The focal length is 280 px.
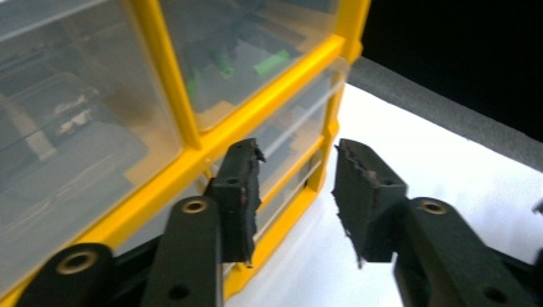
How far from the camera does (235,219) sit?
7.8 cm

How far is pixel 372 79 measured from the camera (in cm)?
141.7

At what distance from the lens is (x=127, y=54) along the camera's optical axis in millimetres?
80

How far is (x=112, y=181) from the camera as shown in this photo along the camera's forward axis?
0.319 ft

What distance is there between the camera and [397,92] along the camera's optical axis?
1365 millimetres

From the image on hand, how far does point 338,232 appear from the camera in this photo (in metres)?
0.32

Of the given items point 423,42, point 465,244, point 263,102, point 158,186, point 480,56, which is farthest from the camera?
point 423,42

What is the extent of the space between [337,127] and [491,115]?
4.083 ft

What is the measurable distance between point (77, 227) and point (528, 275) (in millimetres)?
128

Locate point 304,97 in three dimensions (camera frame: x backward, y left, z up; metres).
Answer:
(-0.170, -0.020, 0.034)

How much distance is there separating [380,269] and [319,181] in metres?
0.12

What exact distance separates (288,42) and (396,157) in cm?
30.2

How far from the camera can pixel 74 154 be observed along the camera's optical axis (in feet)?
0.27

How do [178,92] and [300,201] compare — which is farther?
[300,201]

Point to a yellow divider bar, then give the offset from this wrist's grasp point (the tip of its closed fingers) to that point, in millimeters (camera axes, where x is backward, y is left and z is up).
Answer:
(274, 91), offset (-33, 8, 40)

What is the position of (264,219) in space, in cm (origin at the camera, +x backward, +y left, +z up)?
(-22.8, 0.6, -5.4)

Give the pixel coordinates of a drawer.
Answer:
(295, 137)

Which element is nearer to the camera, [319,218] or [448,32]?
[319,218]

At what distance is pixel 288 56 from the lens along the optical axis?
5.86 inches
